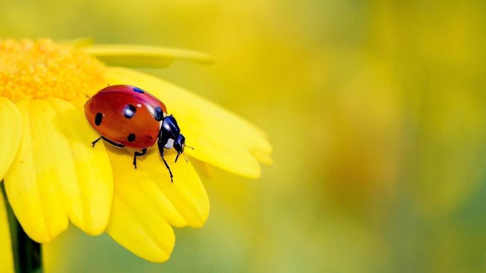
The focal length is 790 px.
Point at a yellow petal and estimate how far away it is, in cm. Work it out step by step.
Position in the image: (203, 125)
Opposite edges: (112, 67), (259, 166)
Apparent size = sqrt((259 - 112)**2 + (166 - 67)**2) = 177 px
Actual size ~ 1.2 cm
Distance from the camera = focal length * actual size / apparent size = 790 * 1.2 / 177 = 5.4 cm
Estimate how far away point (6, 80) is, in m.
0.049
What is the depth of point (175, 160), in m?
0.048
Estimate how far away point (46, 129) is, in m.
0.046
